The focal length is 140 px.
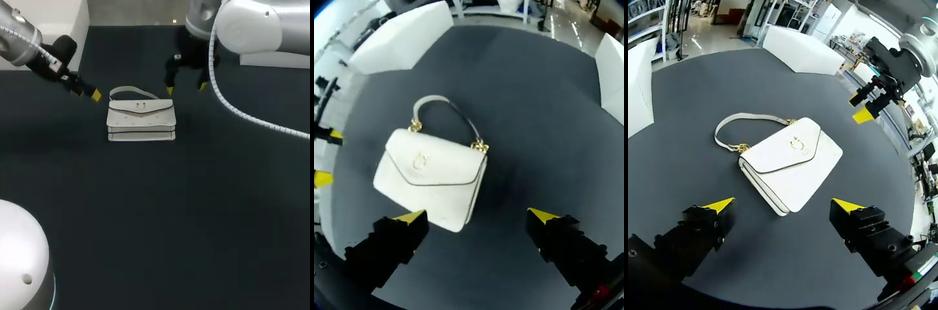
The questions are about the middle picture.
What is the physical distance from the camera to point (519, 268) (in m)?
0.194

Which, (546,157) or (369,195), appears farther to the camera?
(369,195)

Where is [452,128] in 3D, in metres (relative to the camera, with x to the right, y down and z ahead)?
(-0.036, -0.055, 0.282)

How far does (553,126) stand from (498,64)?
0.685ft

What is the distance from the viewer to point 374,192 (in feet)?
0.985

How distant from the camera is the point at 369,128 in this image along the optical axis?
350 mm

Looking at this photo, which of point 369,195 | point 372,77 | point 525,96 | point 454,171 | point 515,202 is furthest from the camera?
point 372,77

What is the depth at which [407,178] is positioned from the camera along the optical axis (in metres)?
0.215

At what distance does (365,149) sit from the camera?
33.8cm

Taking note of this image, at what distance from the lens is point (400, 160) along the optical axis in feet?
0.738

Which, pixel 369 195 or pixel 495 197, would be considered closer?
pixel 495 197

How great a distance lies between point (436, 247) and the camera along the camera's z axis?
9.44 inches

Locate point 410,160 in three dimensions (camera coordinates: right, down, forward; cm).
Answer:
(-10.0, 0.9, 22.0)

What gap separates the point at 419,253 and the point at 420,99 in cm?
36.7

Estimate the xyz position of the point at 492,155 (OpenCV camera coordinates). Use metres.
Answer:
(0.044, 0.001, 0.254)

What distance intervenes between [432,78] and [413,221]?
362 mm

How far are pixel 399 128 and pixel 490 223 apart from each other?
30.4 cm

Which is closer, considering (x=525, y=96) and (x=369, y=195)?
(x=525, y=96)

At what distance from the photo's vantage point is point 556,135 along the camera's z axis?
0.768 feet

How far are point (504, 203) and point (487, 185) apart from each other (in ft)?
0.147

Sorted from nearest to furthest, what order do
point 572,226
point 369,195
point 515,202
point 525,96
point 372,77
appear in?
point 572,226
point 515,202
point 525,96
point 369,195
point 372,77

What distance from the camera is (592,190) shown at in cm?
19.3

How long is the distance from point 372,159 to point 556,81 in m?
0.532
